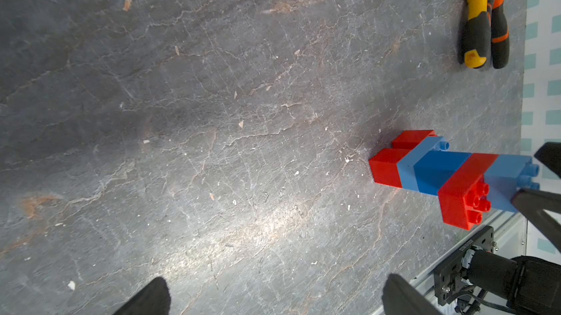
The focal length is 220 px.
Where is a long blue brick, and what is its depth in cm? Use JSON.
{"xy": [508, 176], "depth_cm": 17.1}
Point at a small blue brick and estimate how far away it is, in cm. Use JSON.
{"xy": [437, 166], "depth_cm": 21.6}
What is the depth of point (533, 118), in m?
0.525
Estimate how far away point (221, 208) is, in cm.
20.2
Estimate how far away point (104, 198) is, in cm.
16.2
